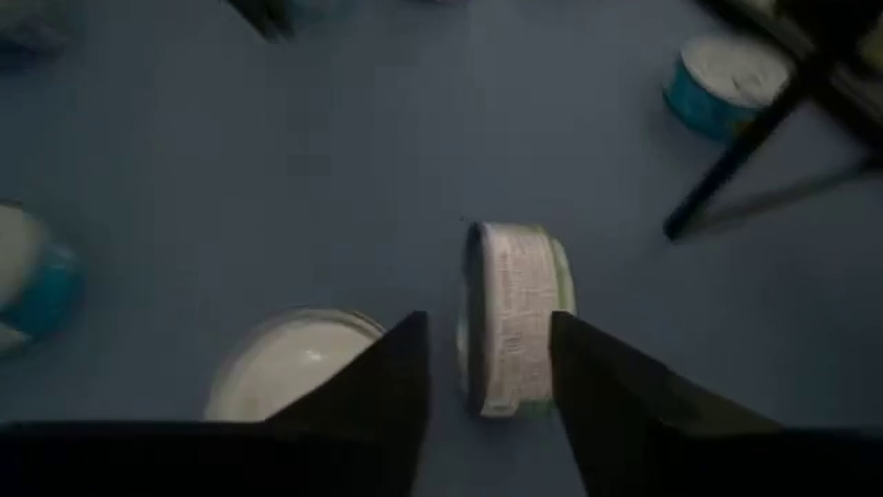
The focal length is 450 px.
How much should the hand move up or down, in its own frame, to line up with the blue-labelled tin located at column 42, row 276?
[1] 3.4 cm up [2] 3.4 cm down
2
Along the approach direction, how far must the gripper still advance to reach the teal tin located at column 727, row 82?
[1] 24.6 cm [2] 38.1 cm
1
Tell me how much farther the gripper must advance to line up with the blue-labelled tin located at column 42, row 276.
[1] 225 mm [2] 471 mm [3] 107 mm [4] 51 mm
3
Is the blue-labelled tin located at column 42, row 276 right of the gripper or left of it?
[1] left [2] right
1
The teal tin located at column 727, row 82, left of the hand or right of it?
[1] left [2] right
2
